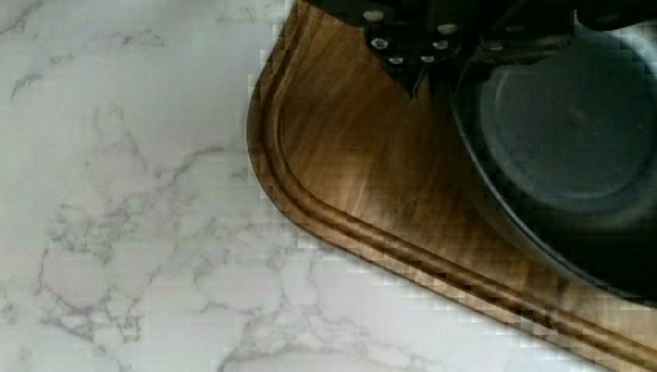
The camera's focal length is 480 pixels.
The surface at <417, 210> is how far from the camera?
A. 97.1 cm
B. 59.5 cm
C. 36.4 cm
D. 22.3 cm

D. 22.3 cm

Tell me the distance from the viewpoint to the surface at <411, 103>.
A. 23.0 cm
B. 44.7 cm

A. 23.0 cm

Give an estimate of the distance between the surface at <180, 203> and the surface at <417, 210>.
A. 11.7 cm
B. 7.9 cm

A. 11.7 cm

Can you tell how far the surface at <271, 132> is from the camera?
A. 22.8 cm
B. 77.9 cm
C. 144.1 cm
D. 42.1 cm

A. 22.8 cm

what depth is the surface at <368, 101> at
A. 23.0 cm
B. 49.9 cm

A. 23.0 cm

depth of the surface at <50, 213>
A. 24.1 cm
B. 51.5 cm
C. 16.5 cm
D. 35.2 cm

A. 24.1 cm

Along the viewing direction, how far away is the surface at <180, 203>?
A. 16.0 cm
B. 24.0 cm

B. 24.0 cm

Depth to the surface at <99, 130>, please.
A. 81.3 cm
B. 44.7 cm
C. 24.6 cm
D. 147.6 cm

C. 24.6 cm

